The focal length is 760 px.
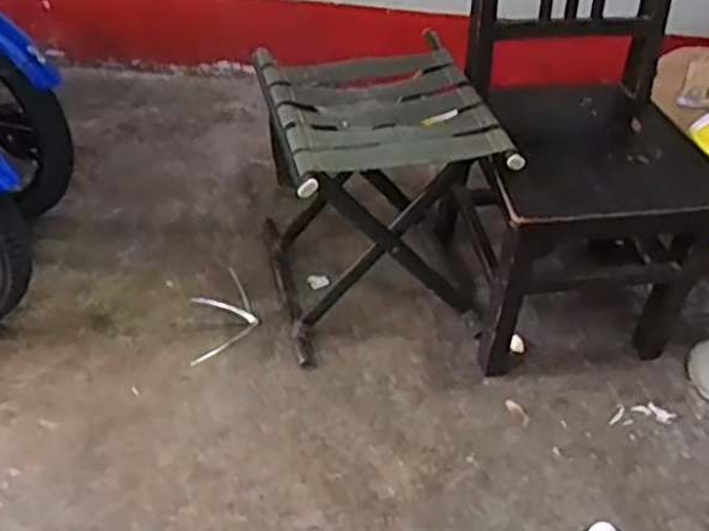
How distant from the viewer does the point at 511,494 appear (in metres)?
0.95

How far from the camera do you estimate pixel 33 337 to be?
111.8cm

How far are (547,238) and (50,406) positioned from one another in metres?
0.81

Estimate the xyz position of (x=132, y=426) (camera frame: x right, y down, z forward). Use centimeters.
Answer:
(-29.7, 21.5, 100.6)

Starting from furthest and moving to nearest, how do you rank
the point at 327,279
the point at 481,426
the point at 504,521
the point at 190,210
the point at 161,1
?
1. the point at 161,1
2. the point at 190,210
3. the point at 327,279
4. the point at 481,426
5. the point at 504,521

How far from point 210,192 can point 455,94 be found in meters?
0.56

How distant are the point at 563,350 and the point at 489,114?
383 millimetres

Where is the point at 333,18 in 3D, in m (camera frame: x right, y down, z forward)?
(-0.041, -0.496, 1.520)

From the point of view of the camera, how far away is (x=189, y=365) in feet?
3.53

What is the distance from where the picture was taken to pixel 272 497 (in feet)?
3.09

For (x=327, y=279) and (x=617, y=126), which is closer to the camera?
(x=617, y=126)

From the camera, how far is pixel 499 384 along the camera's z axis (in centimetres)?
106.9

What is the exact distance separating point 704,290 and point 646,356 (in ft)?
0.68

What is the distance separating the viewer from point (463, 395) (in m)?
1.06

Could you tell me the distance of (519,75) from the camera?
1.50m

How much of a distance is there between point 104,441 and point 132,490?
0.09 meters

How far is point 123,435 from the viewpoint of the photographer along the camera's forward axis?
1.00 m

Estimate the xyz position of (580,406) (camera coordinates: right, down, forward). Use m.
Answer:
(0.312, 0.194, 1.048)

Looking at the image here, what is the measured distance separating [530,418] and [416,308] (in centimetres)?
24.4

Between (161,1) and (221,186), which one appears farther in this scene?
(161,1)

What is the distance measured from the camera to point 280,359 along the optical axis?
1.10m

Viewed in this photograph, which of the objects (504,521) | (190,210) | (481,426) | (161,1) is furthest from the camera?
(161,1)

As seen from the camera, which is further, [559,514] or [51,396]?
[51,396]
